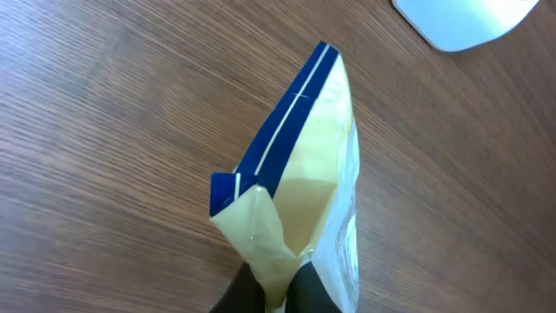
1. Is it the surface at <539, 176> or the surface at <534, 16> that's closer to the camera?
The surface at <534, 16>
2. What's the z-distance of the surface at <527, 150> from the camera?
33.9 cm
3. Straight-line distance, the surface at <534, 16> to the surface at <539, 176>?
19.3 cm
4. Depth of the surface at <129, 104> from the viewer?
17.4 cm
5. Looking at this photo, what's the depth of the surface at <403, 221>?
27.7 cm
